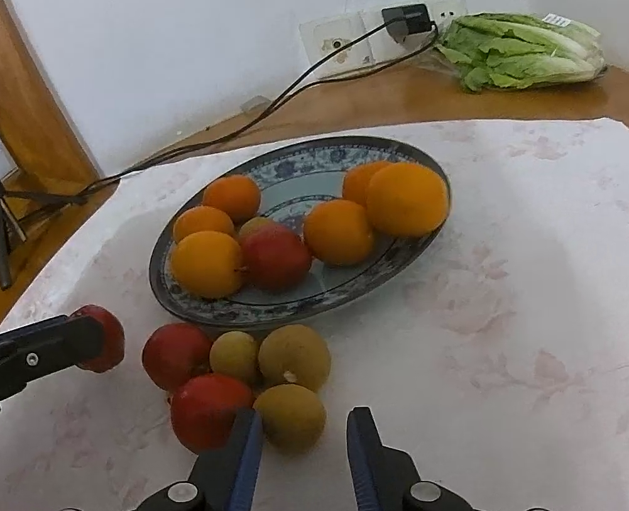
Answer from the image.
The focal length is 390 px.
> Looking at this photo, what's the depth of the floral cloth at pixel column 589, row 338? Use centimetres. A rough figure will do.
13 cm.
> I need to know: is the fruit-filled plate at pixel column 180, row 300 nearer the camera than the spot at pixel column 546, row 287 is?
Nope.
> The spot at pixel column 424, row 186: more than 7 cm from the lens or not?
Yep.
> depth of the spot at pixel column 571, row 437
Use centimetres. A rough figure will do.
10 cm.
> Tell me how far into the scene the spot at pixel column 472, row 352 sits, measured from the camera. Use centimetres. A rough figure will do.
14 cm.
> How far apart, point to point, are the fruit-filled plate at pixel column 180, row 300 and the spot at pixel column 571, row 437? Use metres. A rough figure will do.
0.19 m.
